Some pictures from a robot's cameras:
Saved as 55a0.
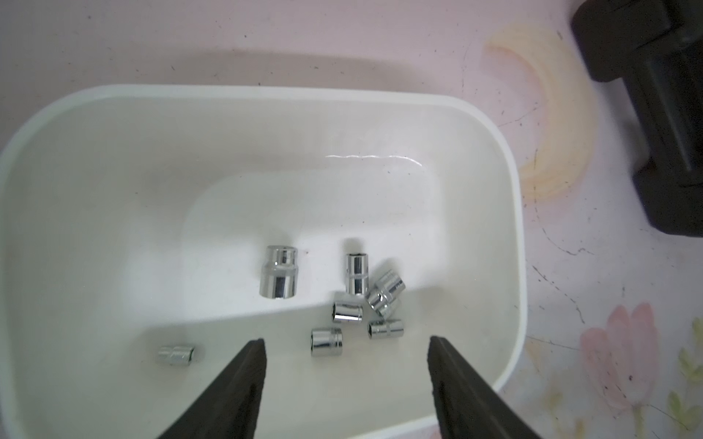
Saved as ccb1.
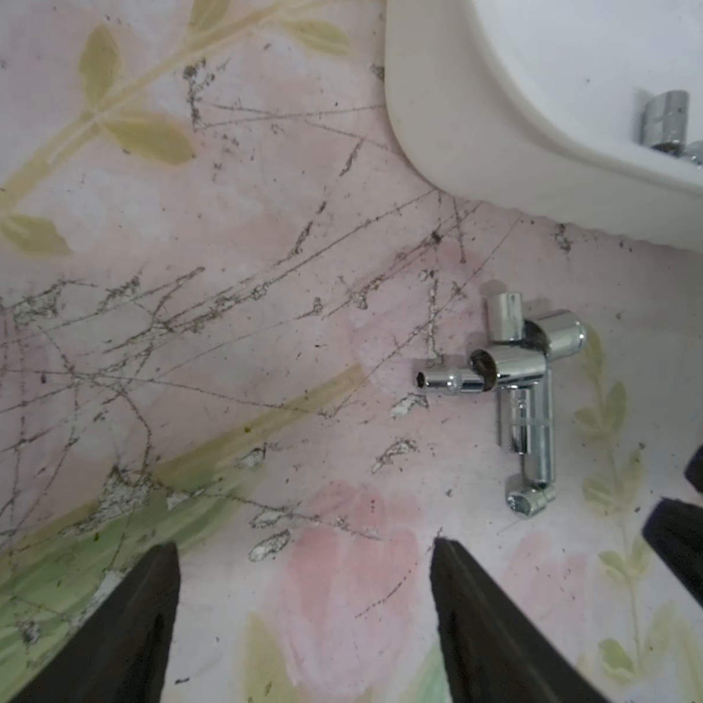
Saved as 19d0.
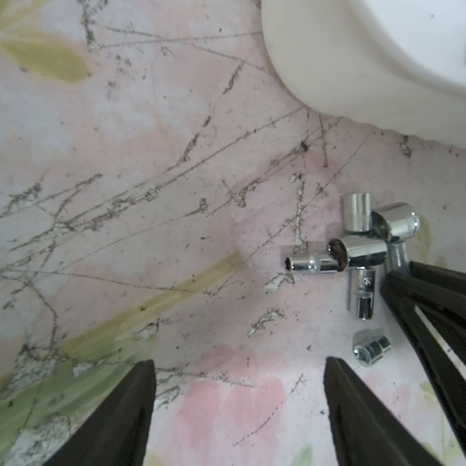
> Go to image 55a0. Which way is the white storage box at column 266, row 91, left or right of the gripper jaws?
My answer: left.
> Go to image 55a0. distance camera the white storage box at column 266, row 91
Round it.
Roughly 11 cm.
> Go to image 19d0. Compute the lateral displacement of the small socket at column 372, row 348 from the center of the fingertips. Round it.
7 cm right or so.
